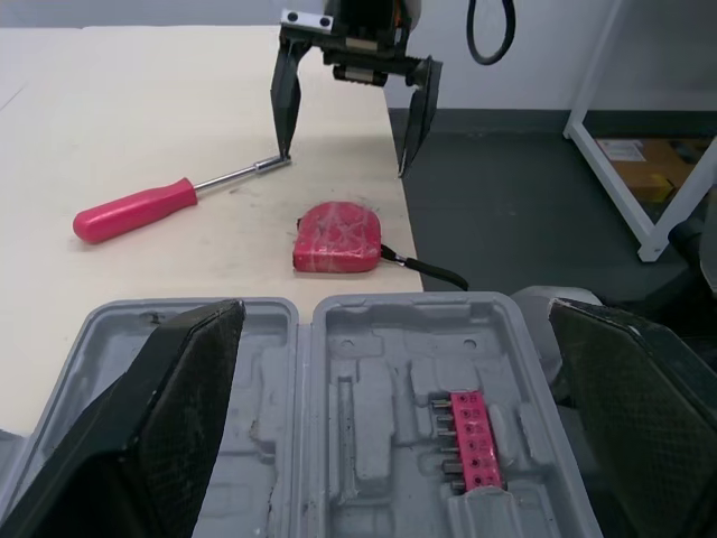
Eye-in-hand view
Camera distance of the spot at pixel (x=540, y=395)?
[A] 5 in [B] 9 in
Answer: [B]
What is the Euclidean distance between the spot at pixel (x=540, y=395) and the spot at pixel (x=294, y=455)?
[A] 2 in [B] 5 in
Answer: [B]
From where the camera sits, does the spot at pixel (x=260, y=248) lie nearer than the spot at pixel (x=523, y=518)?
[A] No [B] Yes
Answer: [A]
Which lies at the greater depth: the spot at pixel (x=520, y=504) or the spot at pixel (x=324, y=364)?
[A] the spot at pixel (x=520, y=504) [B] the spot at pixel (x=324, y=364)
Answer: [B]
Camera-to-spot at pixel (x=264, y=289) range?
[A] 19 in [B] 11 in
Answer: [B]
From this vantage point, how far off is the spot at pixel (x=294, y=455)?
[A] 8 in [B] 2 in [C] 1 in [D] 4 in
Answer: [A]
